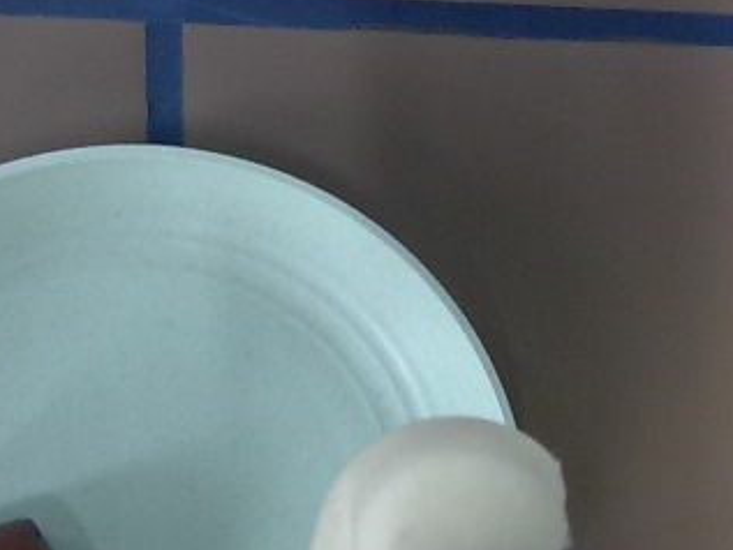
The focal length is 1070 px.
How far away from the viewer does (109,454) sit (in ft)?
0.924

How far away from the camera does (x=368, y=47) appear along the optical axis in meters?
0.297

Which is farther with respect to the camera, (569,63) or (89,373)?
(569,63)

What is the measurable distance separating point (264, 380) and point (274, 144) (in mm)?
64

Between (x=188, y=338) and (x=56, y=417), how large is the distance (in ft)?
0.129

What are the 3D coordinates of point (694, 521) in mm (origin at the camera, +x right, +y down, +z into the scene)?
(98, 73, 320)

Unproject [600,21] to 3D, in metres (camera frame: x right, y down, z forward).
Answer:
(0.068, -0.074, 0.311)

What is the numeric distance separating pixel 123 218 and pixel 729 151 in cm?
17.9

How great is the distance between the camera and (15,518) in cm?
27.7

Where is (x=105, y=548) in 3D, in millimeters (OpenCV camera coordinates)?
(-69, 72, 282)

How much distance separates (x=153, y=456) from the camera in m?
0.284

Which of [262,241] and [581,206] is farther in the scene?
[581,206]

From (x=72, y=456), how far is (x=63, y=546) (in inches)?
0.93

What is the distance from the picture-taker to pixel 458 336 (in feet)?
0.912

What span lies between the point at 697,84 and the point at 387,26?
96 mm

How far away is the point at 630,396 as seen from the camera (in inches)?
12.41

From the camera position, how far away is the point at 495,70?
1.001 feet

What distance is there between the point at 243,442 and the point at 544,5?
15.0 cm

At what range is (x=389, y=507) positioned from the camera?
0.558ft

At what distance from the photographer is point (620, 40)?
31.3cm
